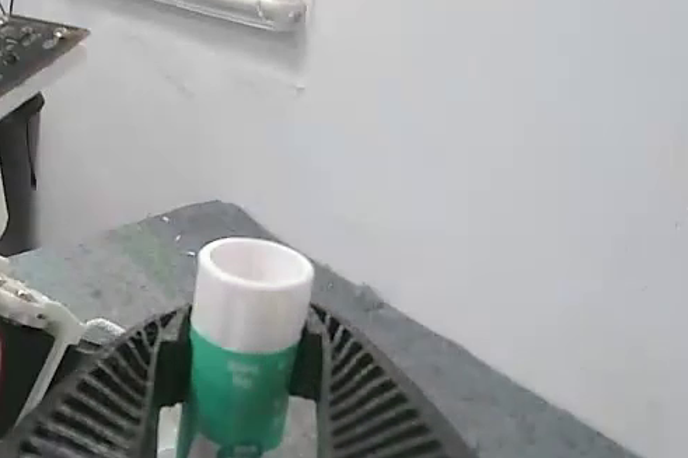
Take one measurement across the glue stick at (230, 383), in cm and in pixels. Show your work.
Actual span: about 1.8 cm
Edges: (190, 379), (290, 391)
Apparent span = sqrt((290 - 190)^2 + (391 - 379)^2) = 101 px
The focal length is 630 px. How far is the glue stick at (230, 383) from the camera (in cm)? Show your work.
Distance = focal length * actual span / apparent span = 630 * 1.8 / 101 = 11.2 cm
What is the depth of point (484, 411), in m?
0.49
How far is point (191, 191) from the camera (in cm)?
82.3
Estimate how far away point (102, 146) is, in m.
0.98
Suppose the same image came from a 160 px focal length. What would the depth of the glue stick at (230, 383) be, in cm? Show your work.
Distance = focal length * actual span / apparent span = 160 * 1.8 / 101 = 2.9 cm
